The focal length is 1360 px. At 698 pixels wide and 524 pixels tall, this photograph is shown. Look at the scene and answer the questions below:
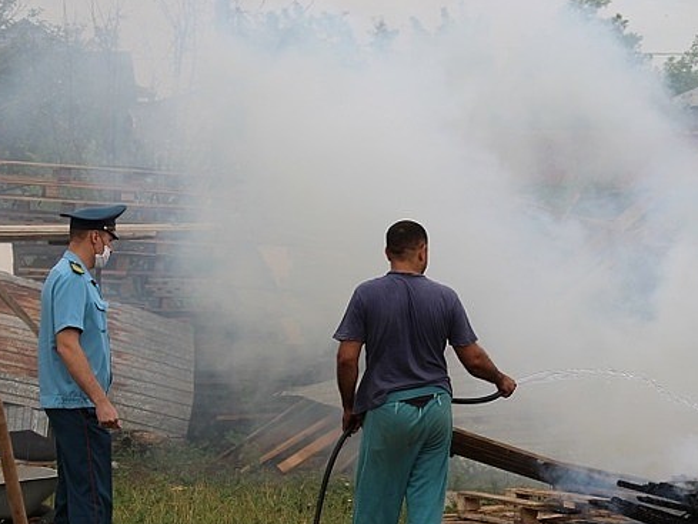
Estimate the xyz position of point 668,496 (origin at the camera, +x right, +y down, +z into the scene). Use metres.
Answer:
(1.87, 1.37, 7.86)

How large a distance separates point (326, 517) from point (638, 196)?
541 cm

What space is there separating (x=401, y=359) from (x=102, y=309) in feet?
4.93

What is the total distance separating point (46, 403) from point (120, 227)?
29.6 feet

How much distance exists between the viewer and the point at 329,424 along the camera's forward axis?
548 inches

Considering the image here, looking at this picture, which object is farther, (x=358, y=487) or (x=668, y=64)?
(x=668, y=64)

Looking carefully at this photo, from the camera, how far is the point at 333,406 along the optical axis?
44.7 feet

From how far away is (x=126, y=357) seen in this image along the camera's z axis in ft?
47.3

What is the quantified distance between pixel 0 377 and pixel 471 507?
626cm

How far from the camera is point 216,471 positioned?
44.8ft

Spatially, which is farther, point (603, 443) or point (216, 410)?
point (216, 410)

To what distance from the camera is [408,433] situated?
6.82 m

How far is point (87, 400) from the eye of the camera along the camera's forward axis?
22.0ft

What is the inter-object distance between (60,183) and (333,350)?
14.3 feet

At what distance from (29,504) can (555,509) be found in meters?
3.16

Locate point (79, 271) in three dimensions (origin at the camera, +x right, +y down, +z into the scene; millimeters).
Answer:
(-1309, 49, 6717)

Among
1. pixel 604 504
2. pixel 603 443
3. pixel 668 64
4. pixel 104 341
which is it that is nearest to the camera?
pixel 104 341

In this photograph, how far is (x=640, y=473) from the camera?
1149 centimetres

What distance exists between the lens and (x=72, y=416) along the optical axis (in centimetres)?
668

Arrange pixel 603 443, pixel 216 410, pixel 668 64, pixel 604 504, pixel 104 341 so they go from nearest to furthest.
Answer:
pixel 104 341
pixel 604 504
pixel 603 443
pixel 216 410
pixel 668 64

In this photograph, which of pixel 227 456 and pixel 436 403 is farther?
pixel 227 456

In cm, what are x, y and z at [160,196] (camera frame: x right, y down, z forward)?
(-228, -80, 1673)

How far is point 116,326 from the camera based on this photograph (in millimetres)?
14662
